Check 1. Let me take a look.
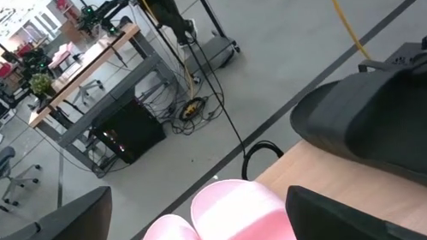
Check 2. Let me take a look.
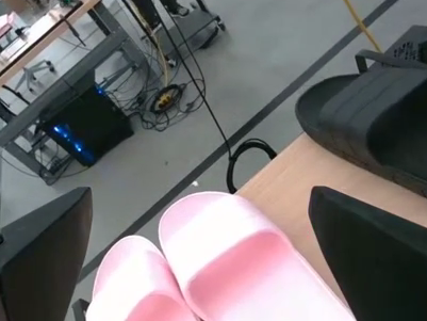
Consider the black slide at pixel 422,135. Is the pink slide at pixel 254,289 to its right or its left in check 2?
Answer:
left
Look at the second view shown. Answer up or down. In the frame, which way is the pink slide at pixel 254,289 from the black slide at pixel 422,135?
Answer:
down
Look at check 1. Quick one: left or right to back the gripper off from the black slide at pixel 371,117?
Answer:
left
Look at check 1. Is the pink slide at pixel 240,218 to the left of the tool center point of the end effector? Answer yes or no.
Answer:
No.
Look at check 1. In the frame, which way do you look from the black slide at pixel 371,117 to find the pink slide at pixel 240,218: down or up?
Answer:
down
